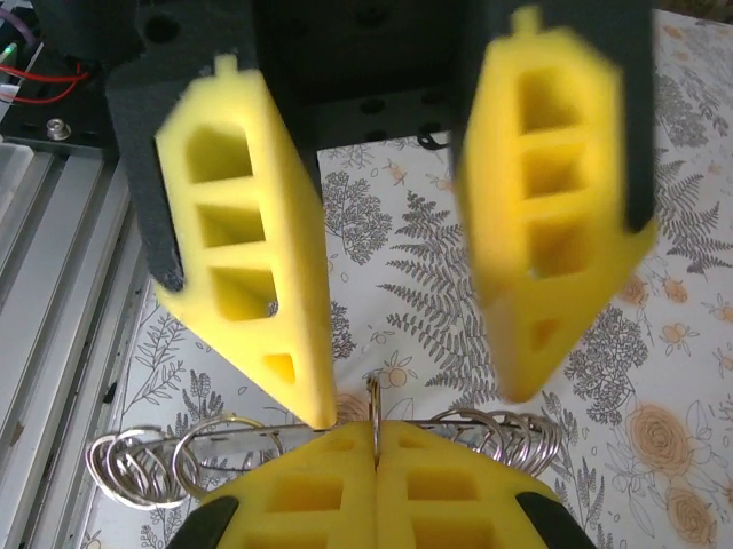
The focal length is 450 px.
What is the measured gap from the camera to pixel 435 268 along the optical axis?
29.8cm

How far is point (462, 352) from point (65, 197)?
0.857 ft

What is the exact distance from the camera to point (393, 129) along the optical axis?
0.12 metres

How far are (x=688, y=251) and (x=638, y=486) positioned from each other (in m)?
0.20

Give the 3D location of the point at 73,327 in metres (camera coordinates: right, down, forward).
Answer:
(-0.160, 0.029, 0.239)

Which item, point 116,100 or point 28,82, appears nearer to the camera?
point 116,100

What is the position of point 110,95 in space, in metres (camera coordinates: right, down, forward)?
(-0.043, -0.030, 0.074)

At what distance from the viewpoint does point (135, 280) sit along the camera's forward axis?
26.5 centimetres

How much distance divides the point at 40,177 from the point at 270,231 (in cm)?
28.0

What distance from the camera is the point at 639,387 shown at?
283mm

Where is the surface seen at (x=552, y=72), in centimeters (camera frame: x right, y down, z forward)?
(2.9, -3.2, 7.1)

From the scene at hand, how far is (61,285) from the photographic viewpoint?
0.811 ft

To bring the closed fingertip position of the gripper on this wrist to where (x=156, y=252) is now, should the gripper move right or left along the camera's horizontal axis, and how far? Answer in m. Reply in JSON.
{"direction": "left", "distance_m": 0.038}

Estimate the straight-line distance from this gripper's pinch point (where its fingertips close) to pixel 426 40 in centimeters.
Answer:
8.6

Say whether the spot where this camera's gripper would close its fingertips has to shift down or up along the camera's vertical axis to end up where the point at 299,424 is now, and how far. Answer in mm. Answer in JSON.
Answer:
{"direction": "down", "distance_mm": 41}

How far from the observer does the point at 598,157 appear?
0.07m

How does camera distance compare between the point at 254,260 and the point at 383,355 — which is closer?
the point at 254,260

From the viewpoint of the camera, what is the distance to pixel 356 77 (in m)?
0.10

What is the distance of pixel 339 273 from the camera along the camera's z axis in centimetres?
28.2

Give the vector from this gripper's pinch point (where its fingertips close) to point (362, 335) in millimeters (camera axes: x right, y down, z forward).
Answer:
(-6, 1, 171)

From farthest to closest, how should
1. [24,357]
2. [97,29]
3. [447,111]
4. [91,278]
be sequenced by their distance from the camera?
[97,29], [91,278], [24,357], [447,111]

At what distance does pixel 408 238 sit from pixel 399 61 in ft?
0.68

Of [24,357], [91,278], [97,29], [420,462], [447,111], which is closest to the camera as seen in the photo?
[420,462]

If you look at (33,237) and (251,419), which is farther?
(33,237)

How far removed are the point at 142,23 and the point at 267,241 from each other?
0.04 metres

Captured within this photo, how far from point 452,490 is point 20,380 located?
24.1cm

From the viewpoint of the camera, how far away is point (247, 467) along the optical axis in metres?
0.22
